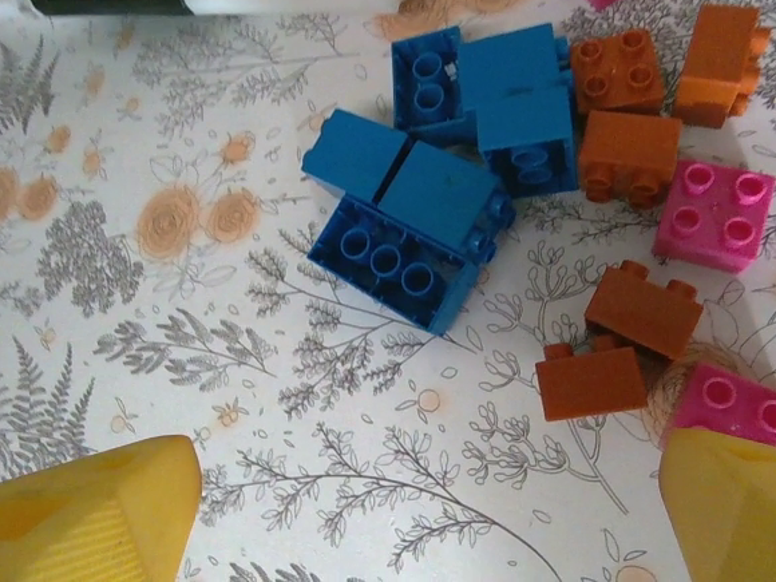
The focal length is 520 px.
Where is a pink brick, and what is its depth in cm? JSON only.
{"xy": [716, 210], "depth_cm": 17.8}
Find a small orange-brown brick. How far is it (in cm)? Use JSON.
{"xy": [597, 381], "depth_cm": 16.3}
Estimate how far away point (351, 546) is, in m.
0.20
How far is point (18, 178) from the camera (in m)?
0.33
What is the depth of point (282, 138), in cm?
27.0
